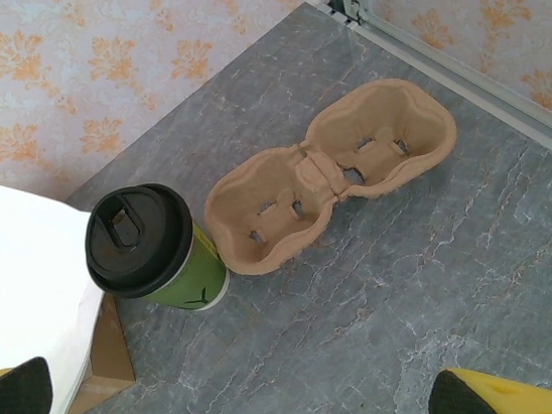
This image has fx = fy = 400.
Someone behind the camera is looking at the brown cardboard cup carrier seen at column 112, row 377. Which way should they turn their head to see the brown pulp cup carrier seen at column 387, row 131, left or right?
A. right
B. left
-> A
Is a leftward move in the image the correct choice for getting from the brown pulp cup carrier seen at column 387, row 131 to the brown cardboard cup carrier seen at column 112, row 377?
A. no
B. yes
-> B
